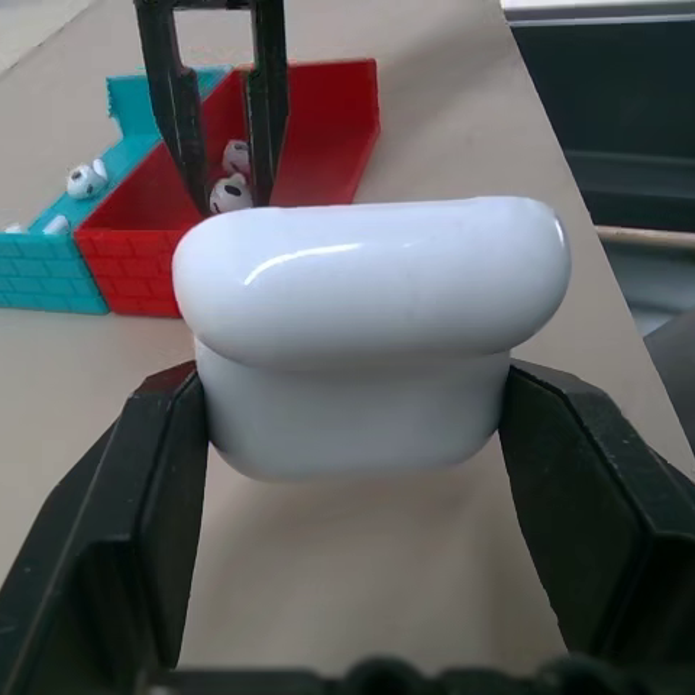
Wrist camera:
From the viewpoint of this photo, the case at (x=369, y=332) is 7 cm away.
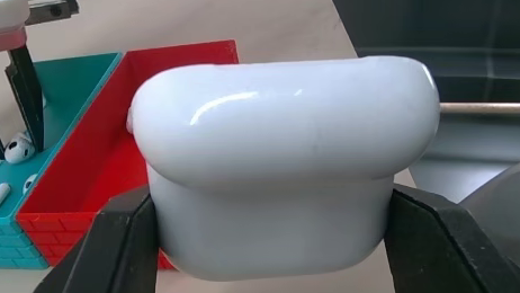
From the viewpoint of this photo, the white case at (x=278, y=163) is 7 cm away.
